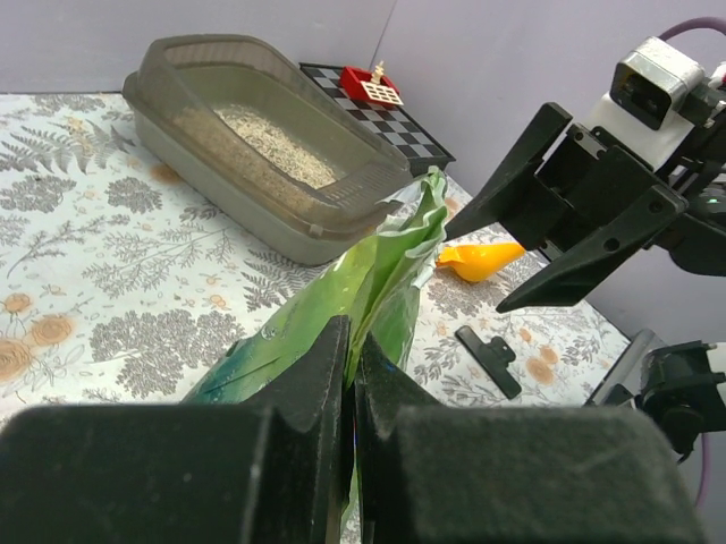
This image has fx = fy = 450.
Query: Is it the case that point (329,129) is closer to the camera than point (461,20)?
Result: Yes
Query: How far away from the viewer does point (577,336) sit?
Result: 65.5 cm
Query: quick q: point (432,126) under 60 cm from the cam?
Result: No
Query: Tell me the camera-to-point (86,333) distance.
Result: 37.6 cm
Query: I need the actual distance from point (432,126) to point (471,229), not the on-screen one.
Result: 62.2 cm
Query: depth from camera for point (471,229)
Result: 33.7 cm
